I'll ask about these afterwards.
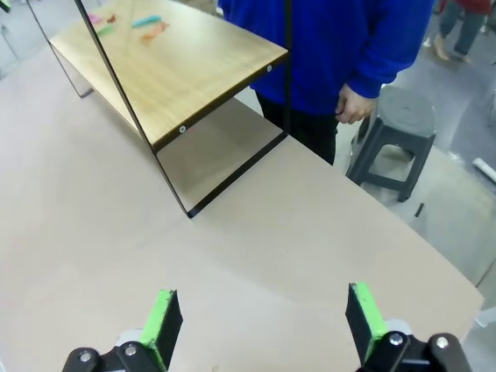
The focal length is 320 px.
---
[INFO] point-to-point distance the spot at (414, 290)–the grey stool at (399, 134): 85.6 cm
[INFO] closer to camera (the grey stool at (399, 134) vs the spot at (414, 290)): The spot at (414, 290)
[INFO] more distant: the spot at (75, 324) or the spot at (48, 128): The spot at (48, 128)
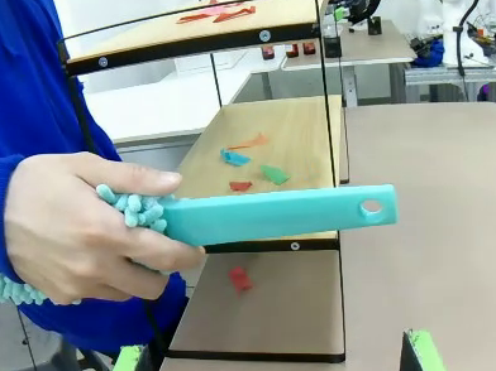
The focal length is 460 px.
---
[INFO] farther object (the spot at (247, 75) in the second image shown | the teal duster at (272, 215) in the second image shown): The spot at (247, 75) in the second image shown
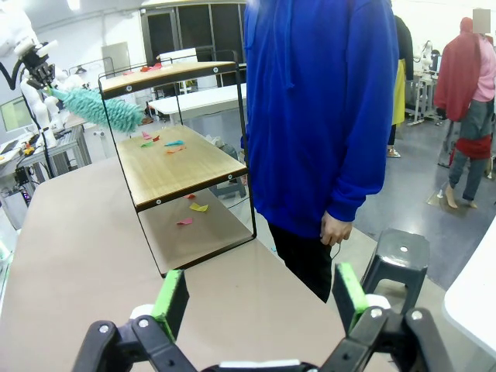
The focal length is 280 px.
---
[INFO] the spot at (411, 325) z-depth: 8.0 cm
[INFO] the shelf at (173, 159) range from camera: 56.2 cm
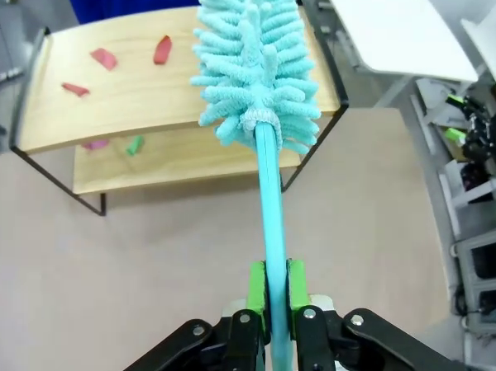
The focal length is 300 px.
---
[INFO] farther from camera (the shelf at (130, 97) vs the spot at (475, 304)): The spot at (475, 304)
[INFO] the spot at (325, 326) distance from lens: 9.4 cm
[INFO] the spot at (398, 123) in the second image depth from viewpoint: 100.2 cm
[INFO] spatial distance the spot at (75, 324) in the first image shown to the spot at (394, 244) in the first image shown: 46.0 cm
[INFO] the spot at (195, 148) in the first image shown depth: 50.2 cm
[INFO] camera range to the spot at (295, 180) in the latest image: 68.1 cm
